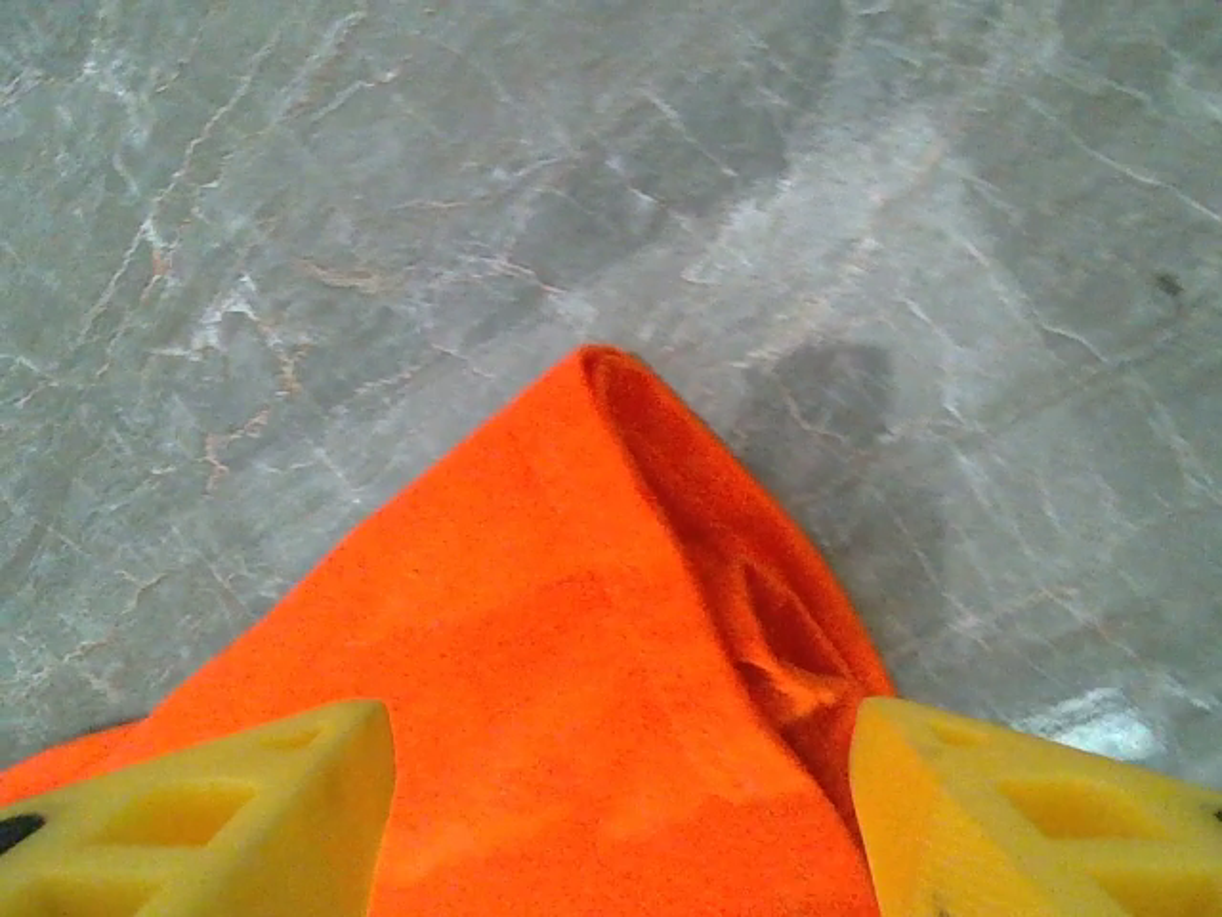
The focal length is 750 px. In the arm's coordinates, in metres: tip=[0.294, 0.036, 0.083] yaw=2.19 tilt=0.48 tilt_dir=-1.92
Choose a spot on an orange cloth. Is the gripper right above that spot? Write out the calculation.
Orange cloth: at (617, 658)
Where the gripper would land: (694, 623)
Error right in the image ≈ -0.017 m
Error up in the image ≈ -0.010 m
Image right, in the arm's axes = (cos(yaw), sin(yaw)) = (cos(2.19), sin(2.19)) = (-0.580, 0.814)
Image up, in the arm's axes = (-sin(yaw), cos(yaw)) = (-0.814, -0.580)
Move = error right · image right + error up · image up = -0.017 · (-0.580, 0.814) + (-0.010) · (-0.814, -0.580) = (0.018, -0.008) m
New position = tip + move = (0.294, 0.036) + (0.018, -0.008) = (0.312, 0.028) m
Length of the move = √(0.018² + (-0.008)²) = 0.01970 m
Lined up (within 0.02 m)? 0.01970 < 0.02, so yes
